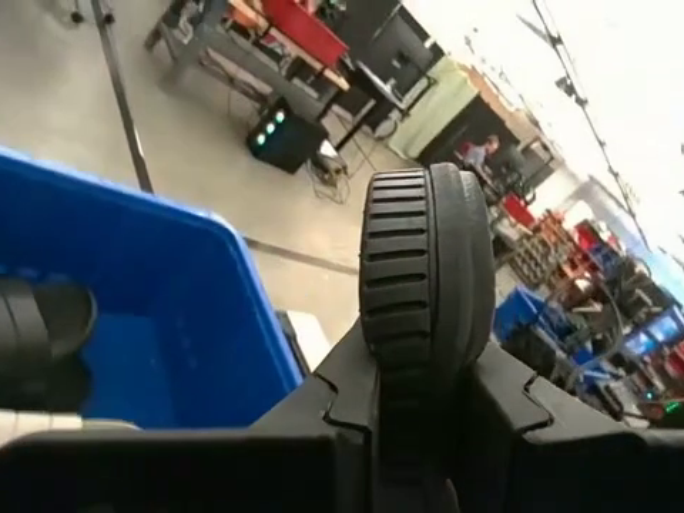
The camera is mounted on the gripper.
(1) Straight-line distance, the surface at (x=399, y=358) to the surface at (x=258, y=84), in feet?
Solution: 13.7 feet
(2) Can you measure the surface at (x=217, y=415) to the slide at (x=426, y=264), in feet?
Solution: 1.8 feet
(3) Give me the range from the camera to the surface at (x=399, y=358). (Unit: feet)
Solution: 0.3 feet
